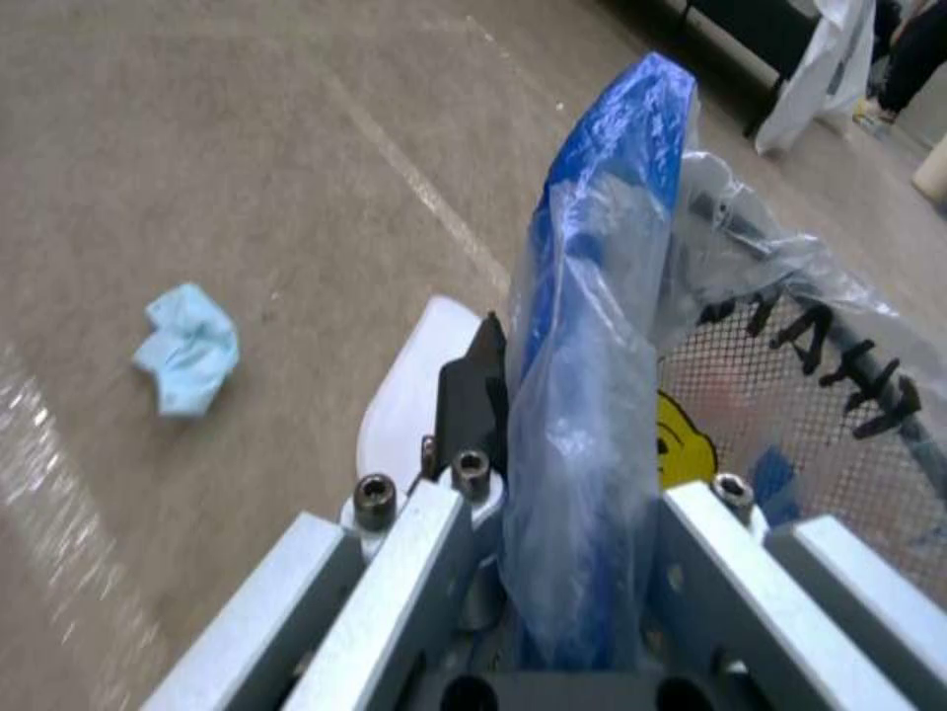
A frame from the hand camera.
Judging by eye, the blue tissue at 192,352 is 17 inches from the camera.
The overall length of the blue tissue at 192,352 works out to 4 inches.
